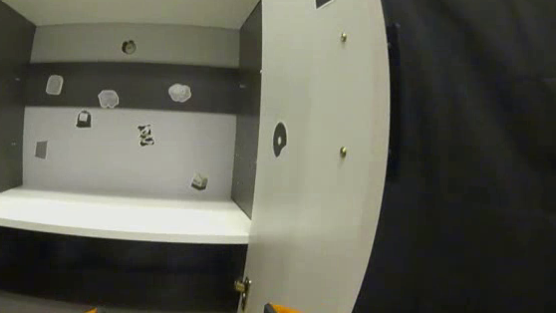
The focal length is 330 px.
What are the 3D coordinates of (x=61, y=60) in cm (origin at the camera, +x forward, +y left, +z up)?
(58.4, 48.6, 26.7)

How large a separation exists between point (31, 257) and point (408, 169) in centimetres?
118.6

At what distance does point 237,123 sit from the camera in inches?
28.44

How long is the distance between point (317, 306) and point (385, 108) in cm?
19.2

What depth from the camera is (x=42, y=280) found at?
0.506m

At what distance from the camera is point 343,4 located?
0.799ft

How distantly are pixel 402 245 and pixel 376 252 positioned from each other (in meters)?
0.112

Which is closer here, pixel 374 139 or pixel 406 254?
pixel 374 139

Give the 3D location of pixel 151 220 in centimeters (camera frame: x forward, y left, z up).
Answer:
(48.8, 20.5, -12.3)

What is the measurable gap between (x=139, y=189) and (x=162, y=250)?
0.184 metres

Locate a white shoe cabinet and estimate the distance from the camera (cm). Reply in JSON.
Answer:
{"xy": [118, 213], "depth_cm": 49.1}

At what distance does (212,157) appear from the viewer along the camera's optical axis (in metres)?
0.732

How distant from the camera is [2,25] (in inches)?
15.47

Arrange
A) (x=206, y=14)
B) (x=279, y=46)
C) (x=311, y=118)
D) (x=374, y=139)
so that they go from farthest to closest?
(x=206, y=14), (x=279, y=46), (x=311, y=118), (x=374, y=139)

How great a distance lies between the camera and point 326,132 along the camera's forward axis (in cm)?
27.9

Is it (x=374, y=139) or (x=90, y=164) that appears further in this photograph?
(x=90, y=164)

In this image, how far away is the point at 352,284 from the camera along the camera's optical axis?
22.0 cm

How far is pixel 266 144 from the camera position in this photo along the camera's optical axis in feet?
1.421
